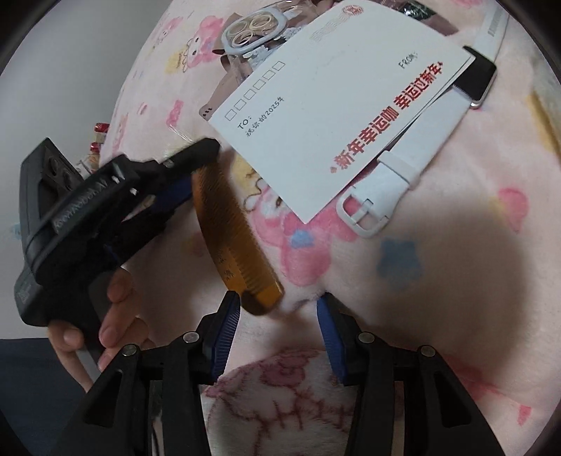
Camera-wise, the point at column 113, row 290 or the point at column 251, row 360, which is closer? Use a full sentence.
Between the point at column 113, row 290 and the point at column 251, row 360, the lens is nearest to the point at column 113, row 290.

What distance separates the point at column 263, row 102 from the camera? Use a full sentence.
Measured from the camera, the point at column 263, row 102 is 3.7 inches away.

Which is the more distant of the point at column 335, row 333 and the point at column 263, row 257? Use a full sentence.
Between the point at column 335, row 333 and the point at column 263, row 257, the one lying at greater depth is the point at column 263, row 257.

Determine the distance from the point at column 251, row 360 to the point at column 263, row 102. Use a full sentence.
The 3D distance between the point at column 251, row 360 and the point at column 263, row 102 comes to 5.9 inches.

Distance between the point at column 414, row 94 and the point at column 263, row 257 please
Use a full sentence.
The point at column 263, row 257 lies at a distance from the point at column 414, row 94 of about 4.2 inches.

